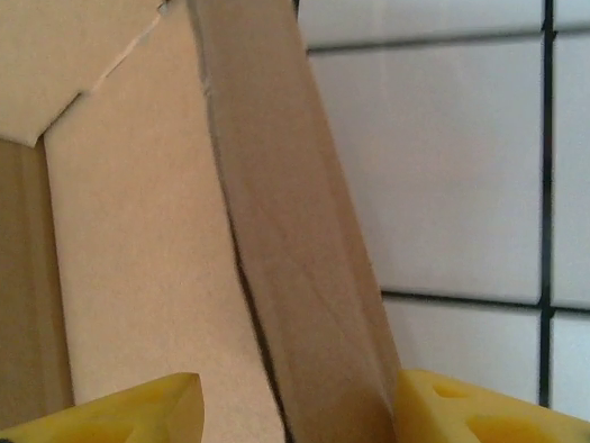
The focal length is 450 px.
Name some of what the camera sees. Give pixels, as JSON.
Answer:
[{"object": "cardboard wall", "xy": [300, 249]}]

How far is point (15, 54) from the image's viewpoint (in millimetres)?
173

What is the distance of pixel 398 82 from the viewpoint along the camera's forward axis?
176mm

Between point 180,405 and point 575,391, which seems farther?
point 575,391

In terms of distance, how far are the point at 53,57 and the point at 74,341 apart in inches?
4.88

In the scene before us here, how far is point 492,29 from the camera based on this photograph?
0.556 feet

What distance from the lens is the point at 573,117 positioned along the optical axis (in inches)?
6.11

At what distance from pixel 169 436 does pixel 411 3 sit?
178mm

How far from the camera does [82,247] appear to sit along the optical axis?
0.20m

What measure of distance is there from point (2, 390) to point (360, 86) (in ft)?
0.63

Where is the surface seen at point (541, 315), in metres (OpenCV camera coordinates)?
(0.081, 0.031, 0.146)

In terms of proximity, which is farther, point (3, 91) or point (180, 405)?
point (3, 91)

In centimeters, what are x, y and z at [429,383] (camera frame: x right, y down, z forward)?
(2.5, 3.0, 8.1)

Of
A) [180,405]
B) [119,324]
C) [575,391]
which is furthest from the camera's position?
[119,324]

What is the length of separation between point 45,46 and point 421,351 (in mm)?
184

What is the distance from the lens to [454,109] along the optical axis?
168mm

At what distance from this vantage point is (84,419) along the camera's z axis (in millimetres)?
69

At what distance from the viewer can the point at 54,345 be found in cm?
19.9
